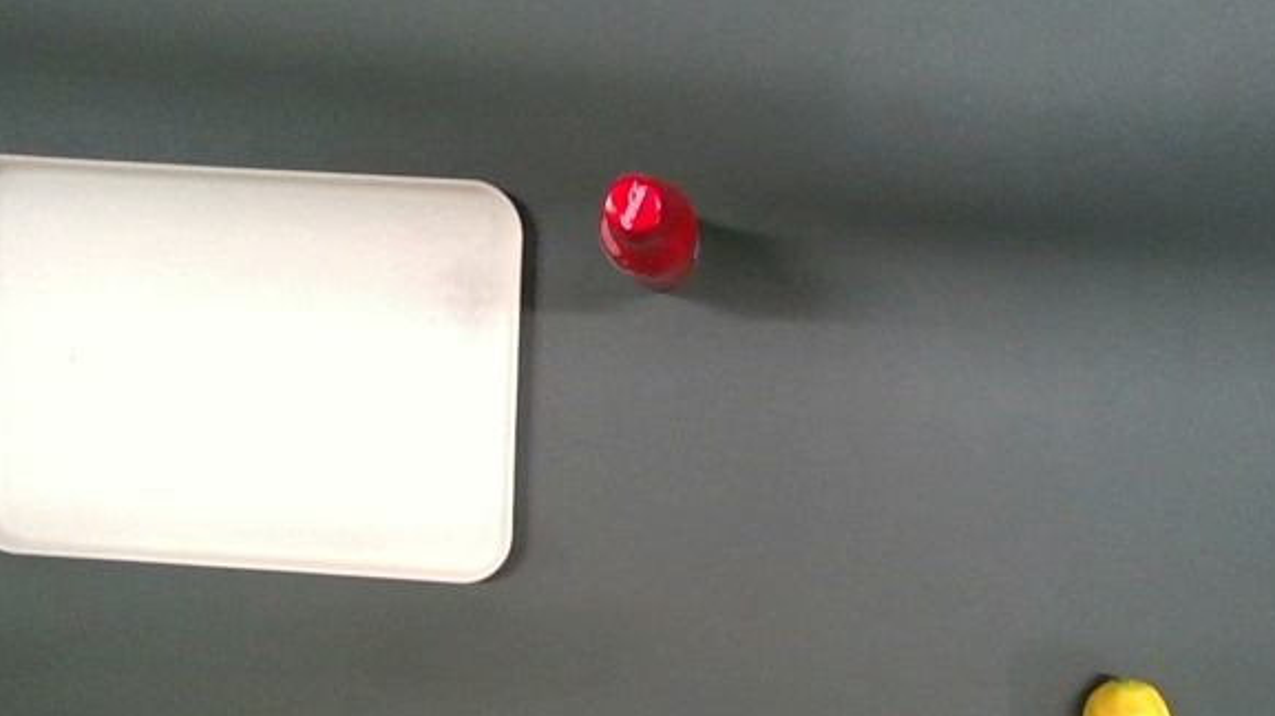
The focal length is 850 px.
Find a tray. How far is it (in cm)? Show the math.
Position in the image: (230, 365)
Edges: (226, 564), (247, 171)
Apparent span = √((247 − 226)² + (564 − 171)²) = 394 px
True span ≈ 26.6 cm
Distance from the camera = focal length × true span ÷ apparent span = 850 × 26.6 ÷ 394 = 57.4 cm
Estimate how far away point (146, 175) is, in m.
0.556
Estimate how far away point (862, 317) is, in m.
0.562
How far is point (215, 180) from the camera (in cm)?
55.6
